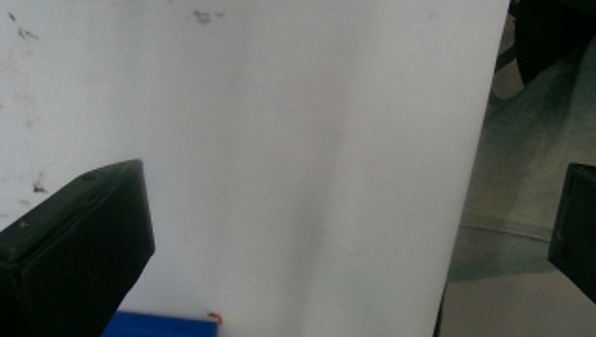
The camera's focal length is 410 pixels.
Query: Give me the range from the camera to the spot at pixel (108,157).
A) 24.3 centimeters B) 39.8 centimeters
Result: A) 24.3 centimeters
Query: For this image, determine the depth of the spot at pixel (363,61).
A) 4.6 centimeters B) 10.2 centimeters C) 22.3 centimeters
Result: C) 22.3 centimeters
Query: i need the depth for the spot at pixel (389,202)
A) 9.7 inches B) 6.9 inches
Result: A) 9.7 inches
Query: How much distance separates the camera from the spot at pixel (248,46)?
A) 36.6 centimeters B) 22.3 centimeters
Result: B) 22.3 centimeters
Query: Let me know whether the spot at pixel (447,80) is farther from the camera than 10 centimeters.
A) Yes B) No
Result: A) Yes
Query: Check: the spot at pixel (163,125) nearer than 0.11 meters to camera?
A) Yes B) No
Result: B) No
